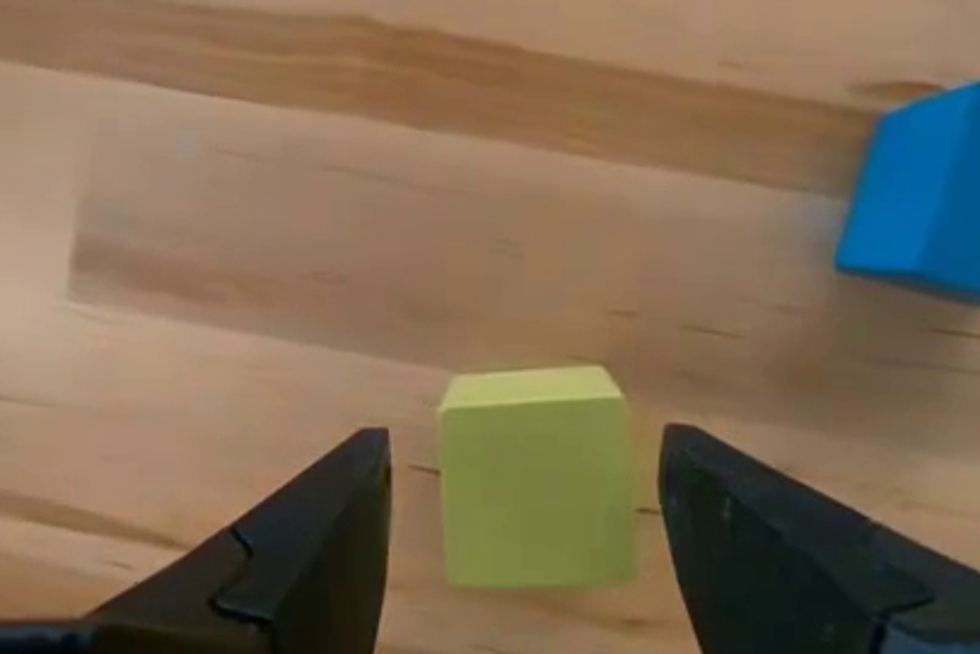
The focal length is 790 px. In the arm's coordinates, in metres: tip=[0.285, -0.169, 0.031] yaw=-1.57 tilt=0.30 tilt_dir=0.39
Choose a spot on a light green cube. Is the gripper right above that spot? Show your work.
Light green cube: pixel (534, 503)
Spot straight below the gripper: (540, 439)
Offset right in the picture: about -0.001 m
Offset up in the picture: about -0.010 m
Picture right, in the arm's axes = (cos(yaw), sin(yaw)) = (cos(-1.57), sin(-1.57)) = (0.001, -1.000)
Picture up, in the arm's axes = (-sin(yaw), cos(yaw)) = (1.000, 0.001)
Move = offset right * picture right + offset up * picture up = -0.001 * (0.001, -1.000) + (-0.010) * (1.000, 0.001) = (-0.010, 0.001) m
Target = tip + move = (0.285, -0.169) + (-0.010, 0.001) = (0.275, -0.168) m
Distance to move = sqrt((-0.010)^2 + 0.001^2) = 0.010 m
Lined up (within 0.02 m)? 0.010 < 0.02, so yes
